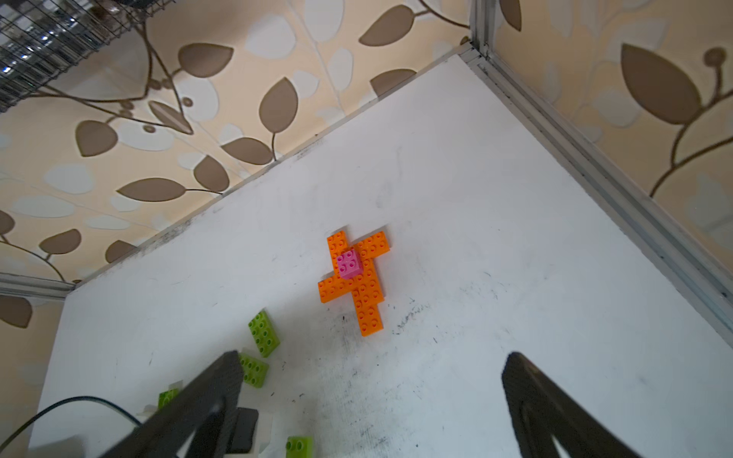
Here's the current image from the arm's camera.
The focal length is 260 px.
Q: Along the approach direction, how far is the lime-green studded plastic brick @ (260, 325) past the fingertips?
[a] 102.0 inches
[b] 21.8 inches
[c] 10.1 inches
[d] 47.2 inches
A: c
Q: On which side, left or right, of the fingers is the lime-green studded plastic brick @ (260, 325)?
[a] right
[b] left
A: b
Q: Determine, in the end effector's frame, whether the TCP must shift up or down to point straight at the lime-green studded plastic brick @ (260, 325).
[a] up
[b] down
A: b
